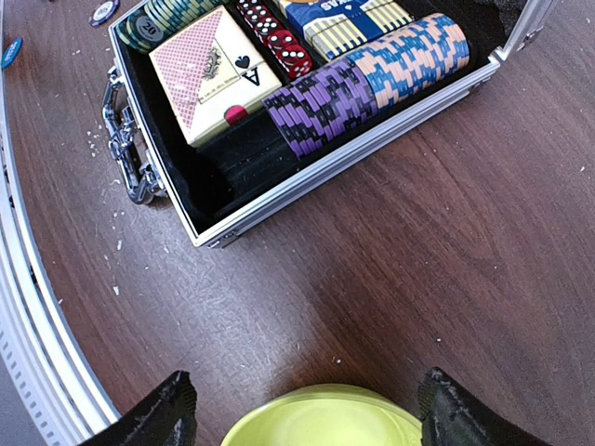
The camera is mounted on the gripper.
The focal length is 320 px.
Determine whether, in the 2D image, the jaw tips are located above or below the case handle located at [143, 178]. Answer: below
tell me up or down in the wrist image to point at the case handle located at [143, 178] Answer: up
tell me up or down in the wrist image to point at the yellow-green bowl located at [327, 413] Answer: down
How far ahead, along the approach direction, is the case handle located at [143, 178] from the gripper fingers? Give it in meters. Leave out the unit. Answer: 0.106
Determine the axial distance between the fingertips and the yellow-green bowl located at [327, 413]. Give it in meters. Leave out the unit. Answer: 0.042
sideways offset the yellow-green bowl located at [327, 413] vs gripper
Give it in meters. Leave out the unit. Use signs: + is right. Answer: +0.013
